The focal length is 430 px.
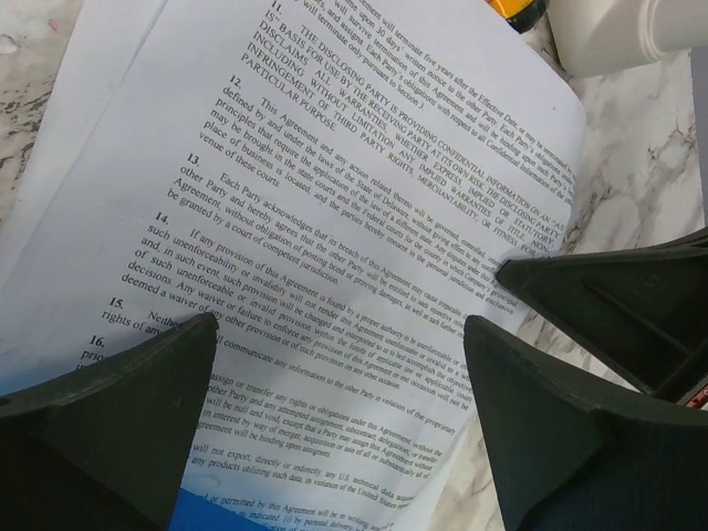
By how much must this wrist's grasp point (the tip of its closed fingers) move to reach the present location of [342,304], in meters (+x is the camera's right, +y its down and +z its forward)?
(0.000, -0.005, 0.032)

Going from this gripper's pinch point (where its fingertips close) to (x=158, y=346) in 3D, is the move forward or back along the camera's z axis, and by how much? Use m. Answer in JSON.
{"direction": "back", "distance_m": 0.039}

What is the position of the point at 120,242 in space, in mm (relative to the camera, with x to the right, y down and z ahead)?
(-73, -9, 132)

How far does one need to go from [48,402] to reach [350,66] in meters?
0.145

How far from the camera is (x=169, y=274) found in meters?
0.141

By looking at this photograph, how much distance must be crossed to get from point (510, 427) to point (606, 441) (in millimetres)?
42

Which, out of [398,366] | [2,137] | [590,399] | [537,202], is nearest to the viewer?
[590,399]

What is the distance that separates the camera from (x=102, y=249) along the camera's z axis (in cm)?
12.9

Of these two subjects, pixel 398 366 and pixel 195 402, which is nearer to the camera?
pixel 195 402

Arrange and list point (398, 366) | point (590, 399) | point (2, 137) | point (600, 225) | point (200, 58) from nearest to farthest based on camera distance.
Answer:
point (590, 399) → point (2, 137) → point (200, 58) → point (398, 366) → point (600, 225)

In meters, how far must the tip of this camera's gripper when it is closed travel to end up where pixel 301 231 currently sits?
0.040

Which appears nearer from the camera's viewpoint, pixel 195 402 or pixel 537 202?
pixel 195 402

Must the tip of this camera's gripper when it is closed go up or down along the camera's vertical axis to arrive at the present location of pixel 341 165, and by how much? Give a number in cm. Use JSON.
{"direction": "up", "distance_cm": 6.0}

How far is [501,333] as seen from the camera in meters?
0.123

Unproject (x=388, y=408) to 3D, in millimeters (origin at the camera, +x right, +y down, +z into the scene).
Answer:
(15, 65, 205)

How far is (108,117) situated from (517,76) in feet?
0.576

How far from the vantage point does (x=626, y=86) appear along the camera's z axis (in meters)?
0.298

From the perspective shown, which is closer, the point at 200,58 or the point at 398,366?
the point at 200,58

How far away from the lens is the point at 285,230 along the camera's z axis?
162mm

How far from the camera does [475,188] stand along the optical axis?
0.206m

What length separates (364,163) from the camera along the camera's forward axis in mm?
176

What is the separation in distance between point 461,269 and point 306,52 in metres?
0.118

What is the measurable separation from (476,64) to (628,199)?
0.205 meters

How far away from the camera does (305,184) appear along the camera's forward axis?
16.3 cm

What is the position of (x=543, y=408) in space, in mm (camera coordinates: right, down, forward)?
(37, 28, 87)

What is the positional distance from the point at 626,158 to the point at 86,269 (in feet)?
1.127

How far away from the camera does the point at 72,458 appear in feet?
0.245
